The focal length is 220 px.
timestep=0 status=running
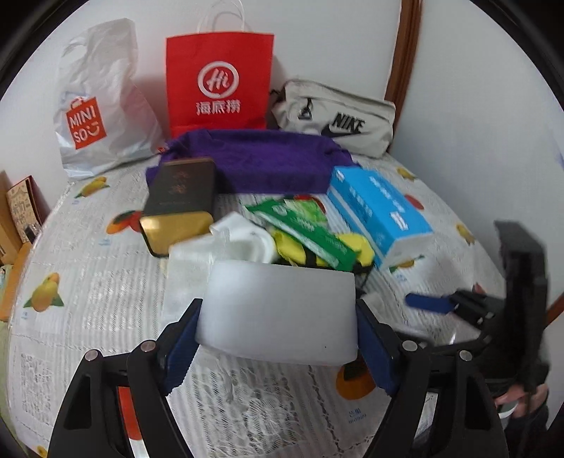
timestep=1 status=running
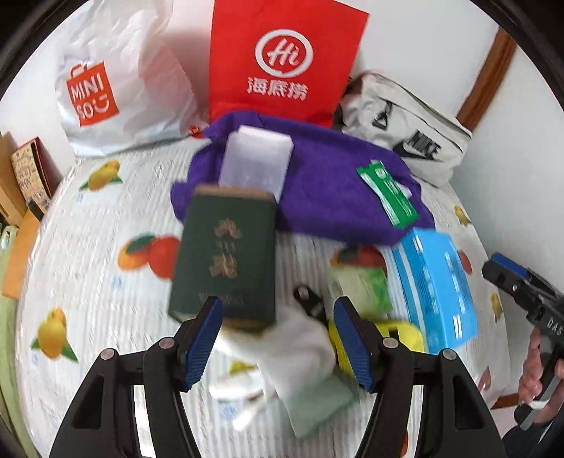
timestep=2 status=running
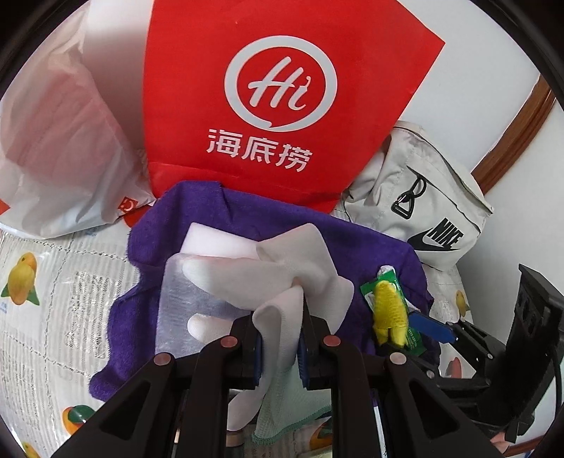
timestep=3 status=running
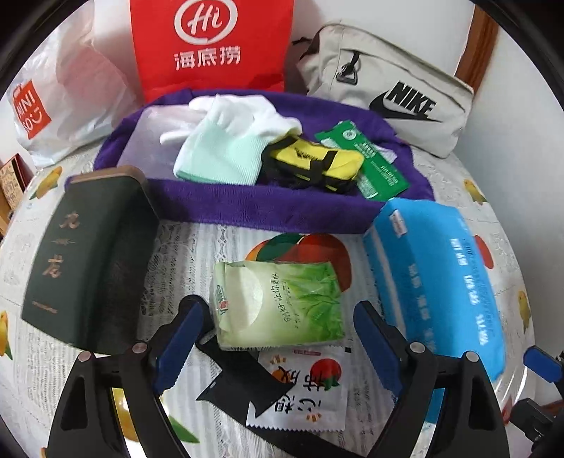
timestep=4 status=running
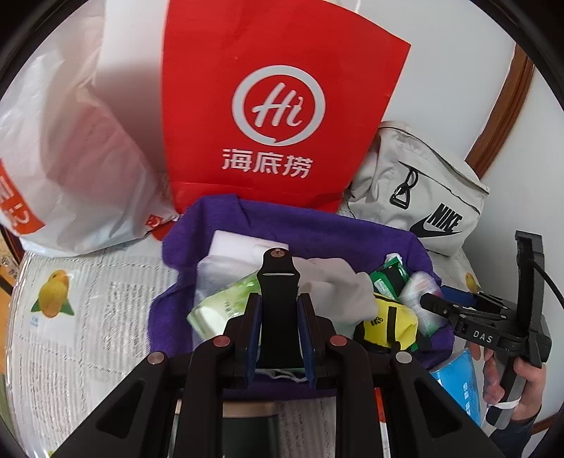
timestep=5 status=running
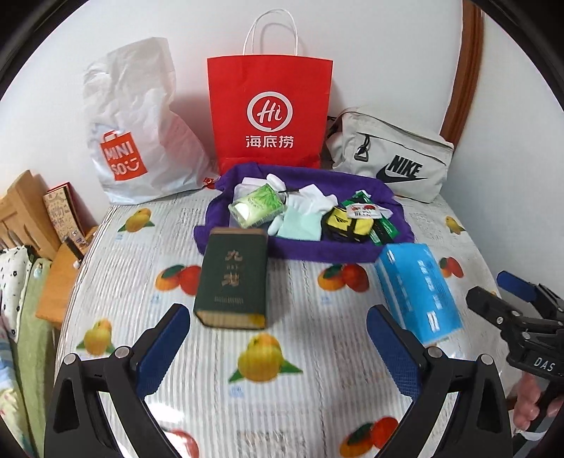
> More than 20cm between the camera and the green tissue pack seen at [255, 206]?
Yes.
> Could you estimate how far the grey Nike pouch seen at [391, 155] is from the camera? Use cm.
41.1cm.
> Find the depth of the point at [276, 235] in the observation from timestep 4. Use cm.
27.3cm.
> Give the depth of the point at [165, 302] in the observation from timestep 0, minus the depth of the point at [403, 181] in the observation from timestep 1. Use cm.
-15.9cm.
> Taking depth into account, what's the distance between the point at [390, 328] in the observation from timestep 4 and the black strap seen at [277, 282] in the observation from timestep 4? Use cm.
16.9cm.
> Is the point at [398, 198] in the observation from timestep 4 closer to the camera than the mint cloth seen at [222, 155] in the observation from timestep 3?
No.
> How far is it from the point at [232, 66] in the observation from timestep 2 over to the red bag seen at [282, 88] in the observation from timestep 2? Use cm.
4.2cm.
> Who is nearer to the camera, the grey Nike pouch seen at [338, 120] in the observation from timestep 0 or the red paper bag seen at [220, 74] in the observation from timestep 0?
The red paper bag.
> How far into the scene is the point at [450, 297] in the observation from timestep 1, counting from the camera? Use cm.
18.7cm.
